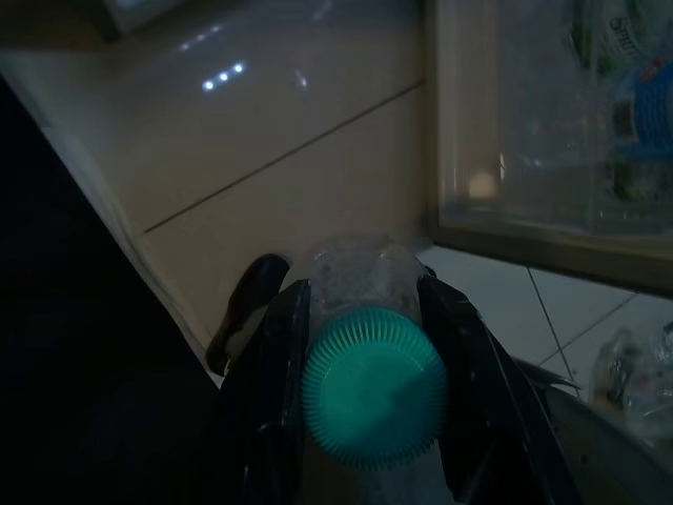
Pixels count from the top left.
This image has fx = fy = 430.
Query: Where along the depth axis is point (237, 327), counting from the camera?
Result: 26.6 in
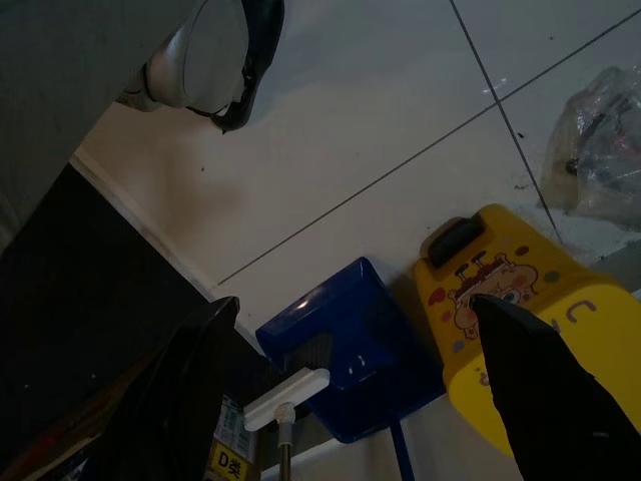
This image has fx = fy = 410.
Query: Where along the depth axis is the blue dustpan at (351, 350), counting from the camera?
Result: 31.2 in
